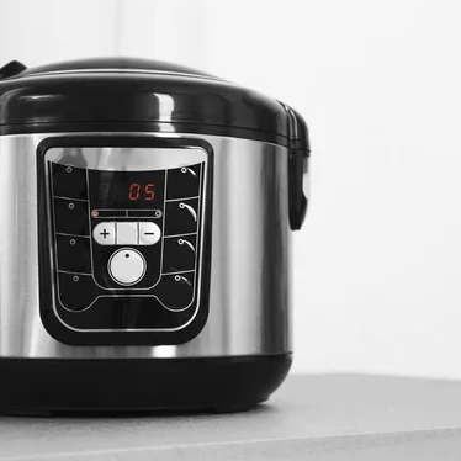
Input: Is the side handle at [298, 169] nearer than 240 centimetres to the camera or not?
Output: yes
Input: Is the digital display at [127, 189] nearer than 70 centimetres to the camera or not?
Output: no
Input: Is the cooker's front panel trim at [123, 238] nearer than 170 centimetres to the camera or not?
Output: yes
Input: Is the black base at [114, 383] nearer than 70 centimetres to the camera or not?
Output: no
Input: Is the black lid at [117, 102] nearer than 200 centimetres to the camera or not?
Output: yes
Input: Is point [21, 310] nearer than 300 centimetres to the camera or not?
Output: yes
